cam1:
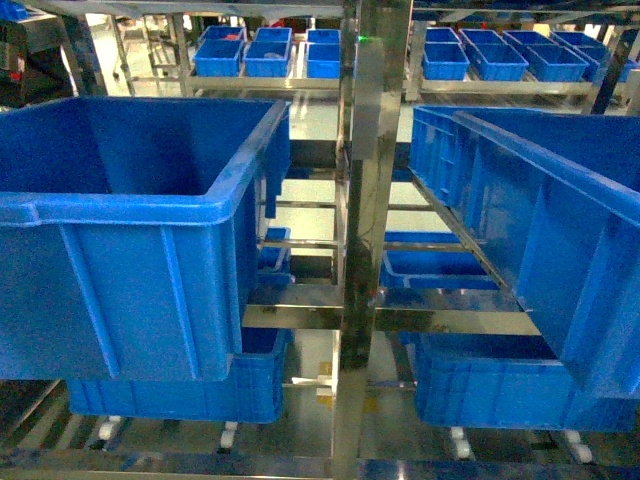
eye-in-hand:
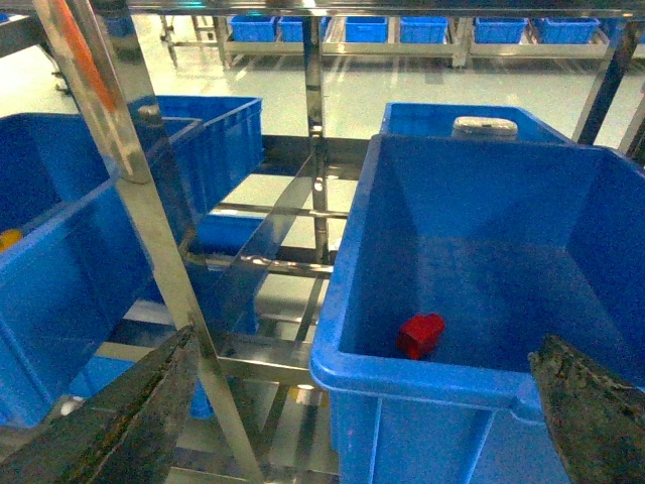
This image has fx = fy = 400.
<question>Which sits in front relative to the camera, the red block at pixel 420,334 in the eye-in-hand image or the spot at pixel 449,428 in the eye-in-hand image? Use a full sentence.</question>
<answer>Weighing the red block at pixel 420,334 in the eye-in-hand image against the spot at pixel 449,428 in the eye-in-hand image for camera distance, the nearer is the spot at pixel 449,428 in the eye-in-hand image.</answer>
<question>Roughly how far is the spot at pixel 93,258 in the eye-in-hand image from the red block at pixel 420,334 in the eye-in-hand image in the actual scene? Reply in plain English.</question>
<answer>Straight-line distance, the spot at pixel 93,258 in the eye-in-hand image to the red block at pixel 420,334 in the eye-in-hand image: 37.7 cm.</answer>
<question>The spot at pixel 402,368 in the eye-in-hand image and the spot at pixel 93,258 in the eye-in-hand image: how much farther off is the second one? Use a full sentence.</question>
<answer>The extra depth of the spot at pixel 93,258 in the eye-in-hand image over the spot at pixel 402,368 in the eye-in-hand image is 22.1 cm.</answer>
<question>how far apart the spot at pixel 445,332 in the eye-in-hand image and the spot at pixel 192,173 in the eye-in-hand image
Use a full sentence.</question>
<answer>The segment joining the spot at pixel 445,332 in the eye-in-hand image and the spot at pixel 192,173 in the eye-in-hand image has a length of 49.3 cm.</answer>
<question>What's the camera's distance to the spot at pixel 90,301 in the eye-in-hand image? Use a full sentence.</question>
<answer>Looking through the camera, the spot at pixel 90,301 in the eye-in-hand image is about 45.8 cm away.</answer>
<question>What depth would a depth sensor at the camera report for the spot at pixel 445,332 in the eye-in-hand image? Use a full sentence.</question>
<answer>The range from the camera to the spot at pixel 445,332 in the eye-in-hand image is 51.5 cm.</answer>
